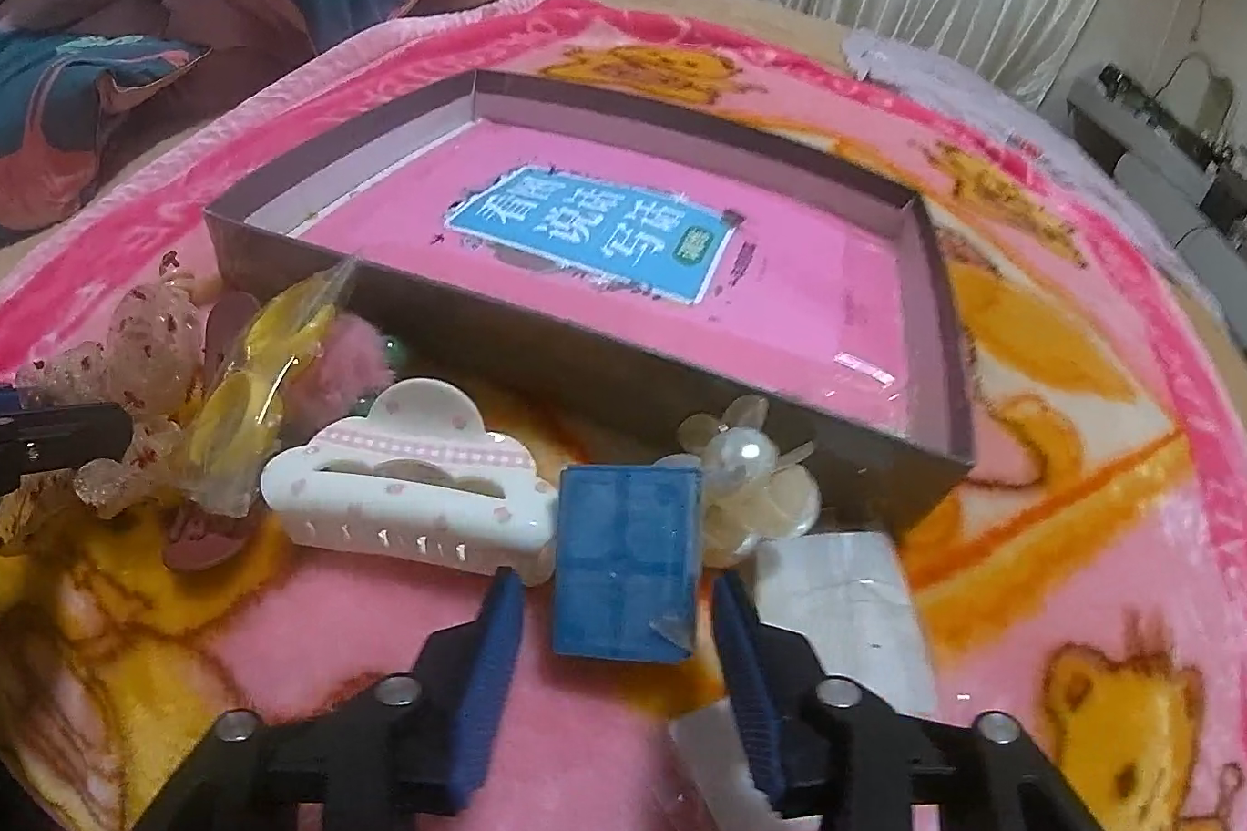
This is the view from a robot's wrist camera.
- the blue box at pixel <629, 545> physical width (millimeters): 30
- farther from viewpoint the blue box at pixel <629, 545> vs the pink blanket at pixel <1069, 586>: pink blanket
